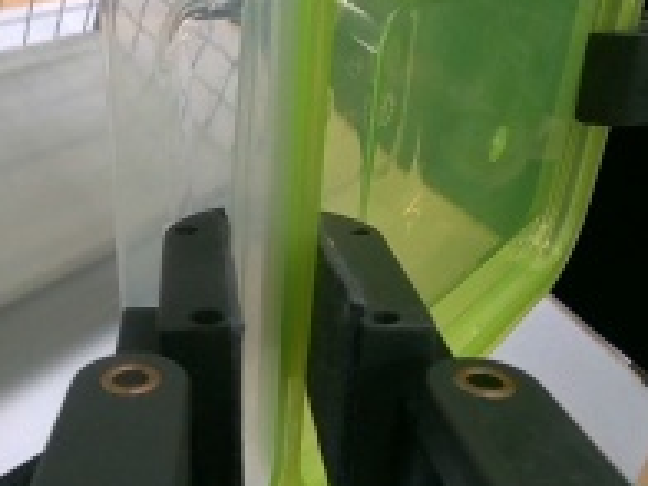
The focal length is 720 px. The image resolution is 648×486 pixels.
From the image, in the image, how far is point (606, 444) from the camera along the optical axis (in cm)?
47.2

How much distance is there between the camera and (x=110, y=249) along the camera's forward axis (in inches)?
14.52

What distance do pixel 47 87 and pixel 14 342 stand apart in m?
0.18

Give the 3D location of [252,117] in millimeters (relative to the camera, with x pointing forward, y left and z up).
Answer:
(96, 10, 17)

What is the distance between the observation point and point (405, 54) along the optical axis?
177 millimetres

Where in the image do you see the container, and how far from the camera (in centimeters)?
(411, 77), 18.0 centimeters

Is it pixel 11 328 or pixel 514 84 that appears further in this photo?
pixel 11 328

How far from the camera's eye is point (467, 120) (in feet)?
0.65

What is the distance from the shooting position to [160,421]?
0.212 feet

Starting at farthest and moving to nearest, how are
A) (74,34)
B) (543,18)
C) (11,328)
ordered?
1. (74,34)
2. (11,328)
3. (543,18)

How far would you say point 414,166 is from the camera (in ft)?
0.63

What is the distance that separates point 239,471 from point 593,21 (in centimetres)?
17.5

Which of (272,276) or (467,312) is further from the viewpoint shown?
(467,312)

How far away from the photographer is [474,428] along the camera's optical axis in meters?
0.07

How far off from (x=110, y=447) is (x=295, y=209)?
46 mm

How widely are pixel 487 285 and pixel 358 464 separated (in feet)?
0.47

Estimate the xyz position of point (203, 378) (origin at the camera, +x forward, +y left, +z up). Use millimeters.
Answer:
(79, 14, -15)

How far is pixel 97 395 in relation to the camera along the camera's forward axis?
0.07 meters
